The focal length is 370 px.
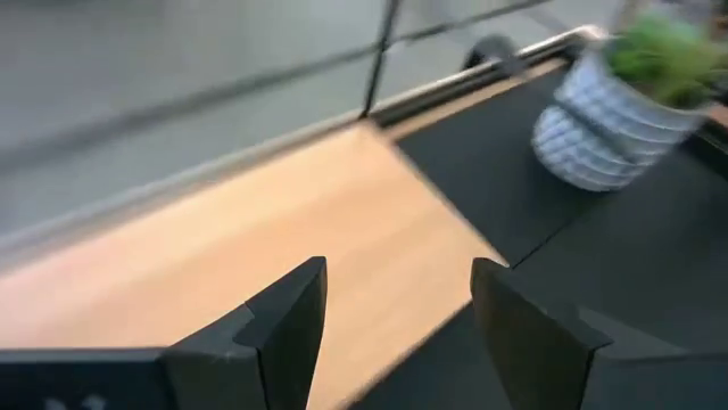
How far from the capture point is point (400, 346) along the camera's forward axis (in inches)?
9.79

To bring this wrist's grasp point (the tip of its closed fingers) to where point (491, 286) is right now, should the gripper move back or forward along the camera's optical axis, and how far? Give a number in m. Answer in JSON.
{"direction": "back", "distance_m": 0.018}

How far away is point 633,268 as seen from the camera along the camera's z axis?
1.240 feet

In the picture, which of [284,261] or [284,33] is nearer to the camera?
[284,261]

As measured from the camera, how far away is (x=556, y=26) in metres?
2.378

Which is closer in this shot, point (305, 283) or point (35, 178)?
point (305, 283)

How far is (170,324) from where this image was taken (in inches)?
9.06

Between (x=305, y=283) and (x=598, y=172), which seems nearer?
(x=305, y=283)

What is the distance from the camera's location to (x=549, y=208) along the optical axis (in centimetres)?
40.3

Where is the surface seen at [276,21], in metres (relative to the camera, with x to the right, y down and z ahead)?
(-0.474, -0.983, 1.924)

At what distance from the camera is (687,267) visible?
391mm

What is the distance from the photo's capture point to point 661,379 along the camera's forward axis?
0.046 metres

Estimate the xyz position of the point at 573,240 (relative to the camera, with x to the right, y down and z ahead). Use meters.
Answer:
(0.217, 0.034, 0.384)

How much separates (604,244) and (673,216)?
121 millimetres

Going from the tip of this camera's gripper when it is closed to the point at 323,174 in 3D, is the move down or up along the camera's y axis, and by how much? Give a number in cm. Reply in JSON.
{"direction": "up", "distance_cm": 4.8}

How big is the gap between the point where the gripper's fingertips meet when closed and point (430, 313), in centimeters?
17.0

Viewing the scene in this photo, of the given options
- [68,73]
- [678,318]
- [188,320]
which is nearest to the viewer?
[188,320]

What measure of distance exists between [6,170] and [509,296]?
167.0 centimetres

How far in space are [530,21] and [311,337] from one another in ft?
9.213

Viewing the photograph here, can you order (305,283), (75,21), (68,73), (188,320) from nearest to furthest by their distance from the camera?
(305,283), (188,320), (68,73), (75,21)

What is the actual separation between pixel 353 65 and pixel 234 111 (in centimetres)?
64.5

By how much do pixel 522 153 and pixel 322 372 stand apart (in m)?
0.349

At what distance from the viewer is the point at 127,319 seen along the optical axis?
0.227 m

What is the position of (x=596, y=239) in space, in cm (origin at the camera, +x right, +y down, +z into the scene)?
(24.5, 3.3, 39.1)

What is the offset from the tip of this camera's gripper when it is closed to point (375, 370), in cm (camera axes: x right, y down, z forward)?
(-0.4, 8.6, 12.8)

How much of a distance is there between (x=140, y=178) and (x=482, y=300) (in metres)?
1.451

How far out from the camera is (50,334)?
0.702 ft
